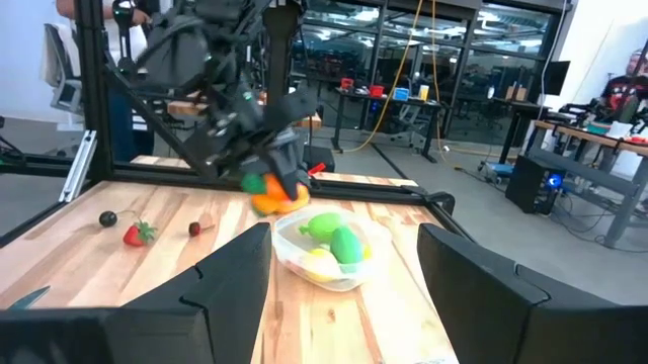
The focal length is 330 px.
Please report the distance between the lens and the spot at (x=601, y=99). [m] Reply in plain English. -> About 3.18 metres.
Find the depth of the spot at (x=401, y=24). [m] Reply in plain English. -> 4.29 metres.
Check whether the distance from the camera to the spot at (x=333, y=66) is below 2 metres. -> No
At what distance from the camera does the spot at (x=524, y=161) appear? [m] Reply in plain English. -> About 3.29 metres from the camera.
